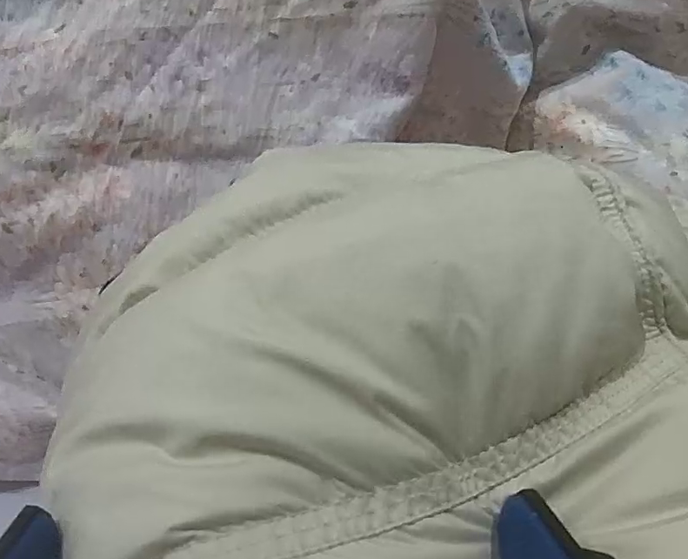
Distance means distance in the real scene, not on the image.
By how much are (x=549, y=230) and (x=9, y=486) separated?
0.803 ft

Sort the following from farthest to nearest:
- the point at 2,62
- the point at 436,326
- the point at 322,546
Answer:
the point at 2,62, the point at 436,326, the point at 322,546

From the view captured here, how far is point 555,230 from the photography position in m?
0.13

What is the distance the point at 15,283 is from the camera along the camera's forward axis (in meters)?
0.18

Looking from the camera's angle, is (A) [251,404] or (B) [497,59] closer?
(A) [251,404]

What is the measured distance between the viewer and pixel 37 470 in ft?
0.64

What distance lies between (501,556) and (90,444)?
0.09 m

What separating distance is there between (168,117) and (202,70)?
0.02m

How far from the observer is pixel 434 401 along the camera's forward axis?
0.11 metres

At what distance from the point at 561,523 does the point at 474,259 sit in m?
0.06

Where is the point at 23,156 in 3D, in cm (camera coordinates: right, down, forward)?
(-11.8, -5.1, 17.4)

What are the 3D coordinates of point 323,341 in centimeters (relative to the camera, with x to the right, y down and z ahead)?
(-0.4, 1.3, 10.8)

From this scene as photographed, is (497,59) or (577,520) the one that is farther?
(497,59)

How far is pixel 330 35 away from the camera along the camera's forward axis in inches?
7.80

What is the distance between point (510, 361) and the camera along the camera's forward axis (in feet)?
0.37

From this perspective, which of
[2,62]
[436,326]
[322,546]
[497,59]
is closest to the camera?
[322,546]

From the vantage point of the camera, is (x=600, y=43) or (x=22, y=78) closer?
(x=22, y=78)

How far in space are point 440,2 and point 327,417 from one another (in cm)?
17.5

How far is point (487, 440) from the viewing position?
4.39 inches

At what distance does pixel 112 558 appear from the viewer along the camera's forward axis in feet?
0.28

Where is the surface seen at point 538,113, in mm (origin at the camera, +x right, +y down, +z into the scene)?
(91, -79, 230)

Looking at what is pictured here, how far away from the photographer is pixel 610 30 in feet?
0.69

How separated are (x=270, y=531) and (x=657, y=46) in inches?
10.37
